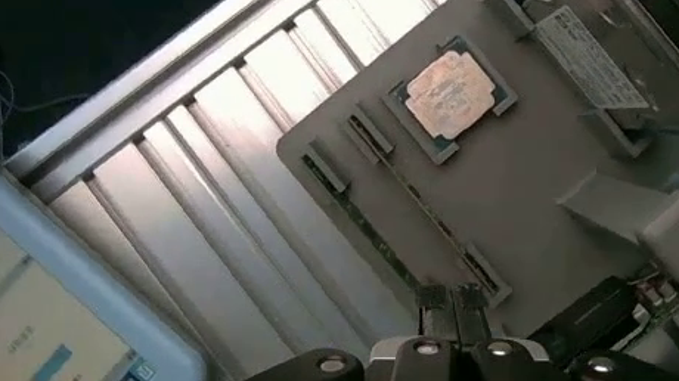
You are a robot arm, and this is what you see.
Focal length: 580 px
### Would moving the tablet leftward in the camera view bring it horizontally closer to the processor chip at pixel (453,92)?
no

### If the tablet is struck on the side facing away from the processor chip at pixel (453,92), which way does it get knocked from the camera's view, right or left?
right

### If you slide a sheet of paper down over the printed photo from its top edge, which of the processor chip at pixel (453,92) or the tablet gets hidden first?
the processor chip

